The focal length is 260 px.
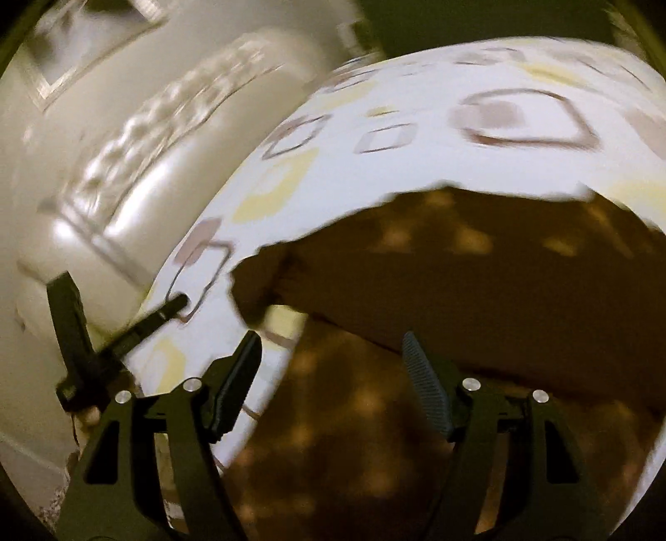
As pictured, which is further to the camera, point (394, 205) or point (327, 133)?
point (327, 133)

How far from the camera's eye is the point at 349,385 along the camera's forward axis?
0.701 ft

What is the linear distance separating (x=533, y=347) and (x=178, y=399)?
21.8 centimetres

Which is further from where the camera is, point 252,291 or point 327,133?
point 327,133

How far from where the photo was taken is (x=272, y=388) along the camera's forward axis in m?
0.262

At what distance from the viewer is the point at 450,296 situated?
0.694 feet

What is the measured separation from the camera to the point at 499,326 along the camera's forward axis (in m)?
0.170

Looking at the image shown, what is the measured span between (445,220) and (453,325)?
0.124 m

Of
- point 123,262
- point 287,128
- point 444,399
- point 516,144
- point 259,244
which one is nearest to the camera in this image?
point 444,399

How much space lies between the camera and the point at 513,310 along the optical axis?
17.0 centimetres

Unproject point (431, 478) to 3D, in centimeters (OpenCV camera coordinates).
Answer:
(7.1, 15.2, 13.0)

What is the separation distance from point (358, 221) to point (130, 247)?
28.92 inches

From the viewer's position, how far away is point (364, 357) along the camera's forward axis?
223 mm

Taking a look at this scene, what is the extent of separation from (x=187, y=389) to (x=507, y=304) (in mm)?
221

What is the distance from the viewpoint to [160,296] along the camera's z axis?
594mm

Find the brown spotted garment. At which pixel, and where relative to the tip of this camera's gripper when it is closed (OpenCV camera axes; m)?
[478, 291], offset (0.126, -0.017, 0.069)

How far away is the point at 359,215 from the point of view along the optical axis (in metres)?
0.342

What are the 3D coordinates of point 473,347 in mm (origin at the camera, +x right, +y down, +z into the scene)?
(111, 61, 174)
